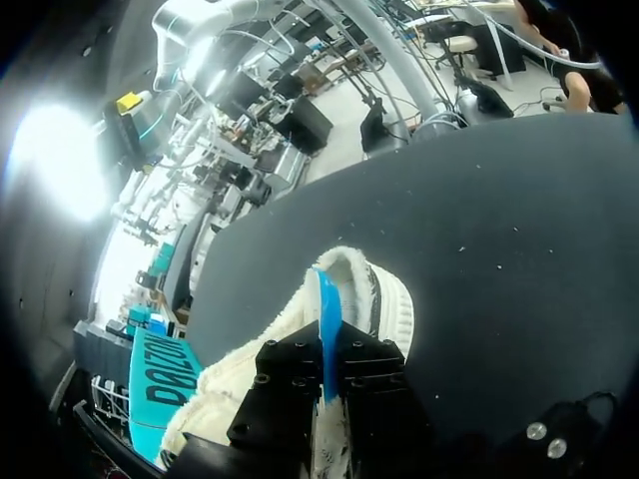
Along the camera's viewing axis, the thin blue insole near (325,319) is 0.106m out.
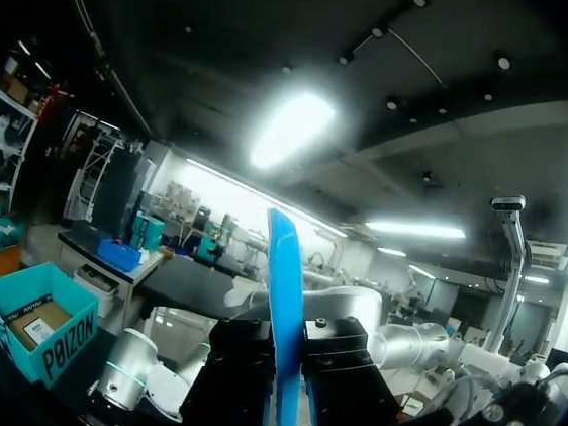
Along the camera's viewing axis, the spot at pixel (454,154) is 1.820m out.
